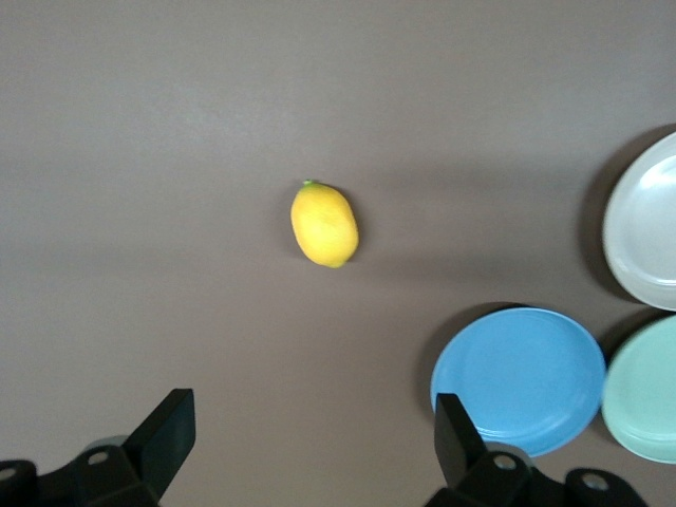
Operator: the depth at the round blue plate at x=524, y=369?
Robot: Approx. 486 millimetres.
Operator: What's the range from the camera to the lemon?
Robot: Approx. 401 millimetres.
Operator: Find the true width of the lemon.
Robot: Approx. 62 millimetres.
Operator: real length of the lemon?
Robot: Approx. 95 millimetres.
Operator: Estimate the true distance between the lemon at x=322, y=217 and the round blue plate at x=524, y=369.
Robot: Approx. 305 millimetres.
